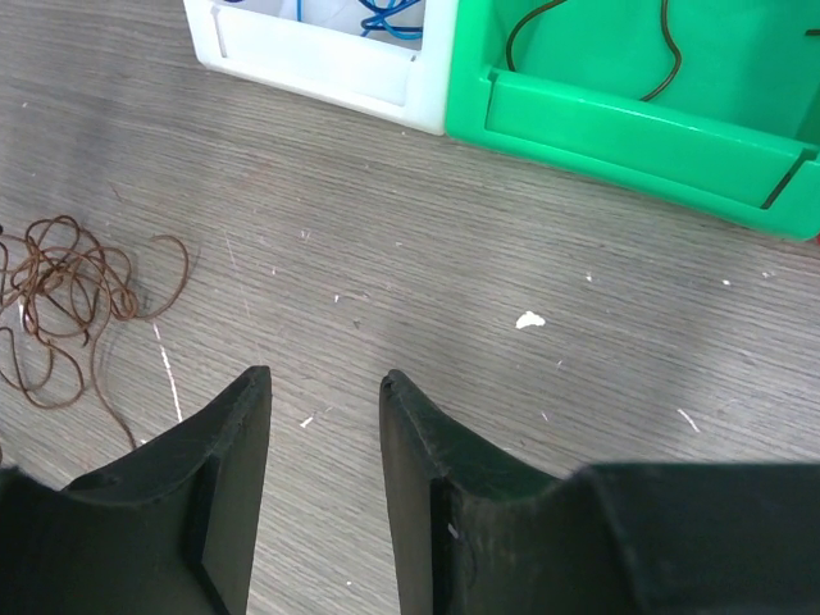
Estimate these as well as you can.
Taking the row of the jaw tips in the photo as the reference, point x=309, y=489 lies below it.
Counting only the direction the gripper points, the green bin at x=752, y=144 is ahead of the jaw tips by 56 mm.
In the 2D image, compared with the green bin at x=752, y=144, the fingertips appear lower.
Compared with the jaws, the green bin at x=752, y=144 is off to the right.
